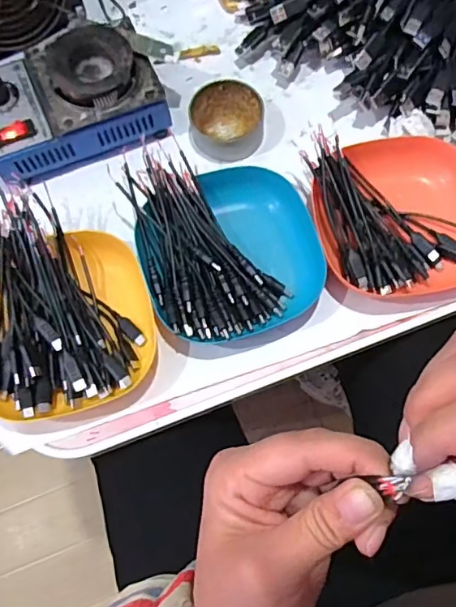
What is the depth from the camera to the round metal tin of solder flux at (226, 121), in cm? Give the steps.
Opposite edges: (226, 79), (226, 163)
True size parallel to the image plane: about 7.4 cm
Apparent size = 163 - 79 = 84 px
Focal length: about 530 px
Depth = focal length * true size / apparent size = 530 * 7.4 / 84 = 46.7 cm
